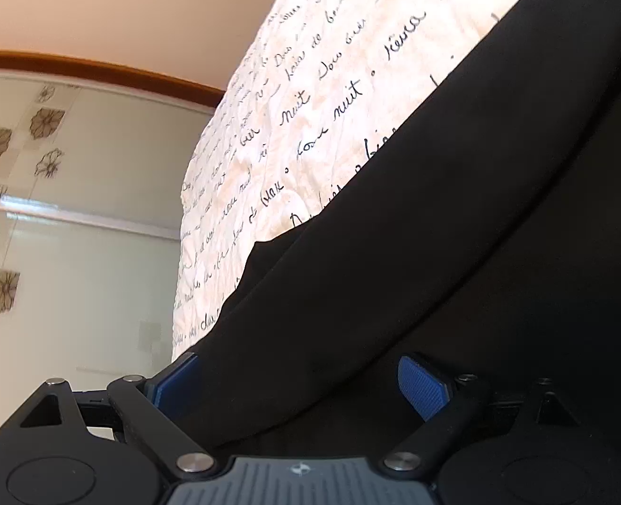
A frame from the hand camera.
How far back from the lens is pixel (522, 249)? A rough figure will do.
0.11 m.
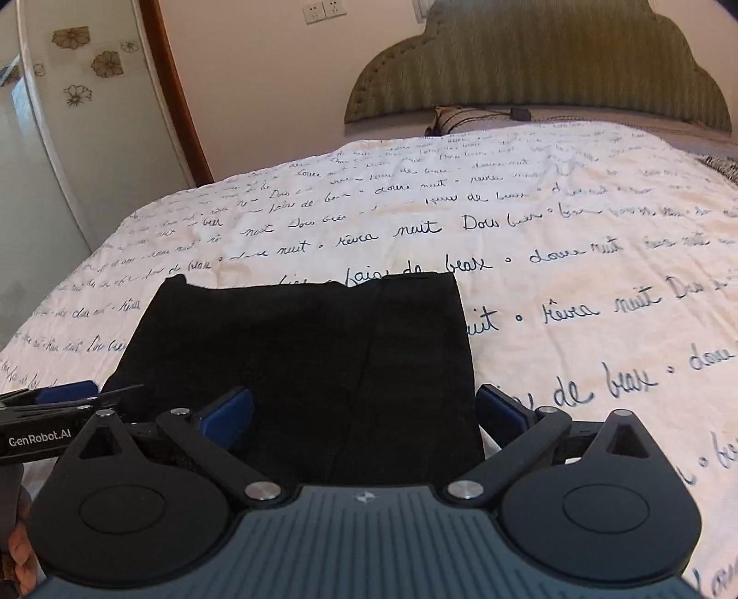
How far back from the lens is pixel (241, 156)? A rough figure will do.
1.47 m.
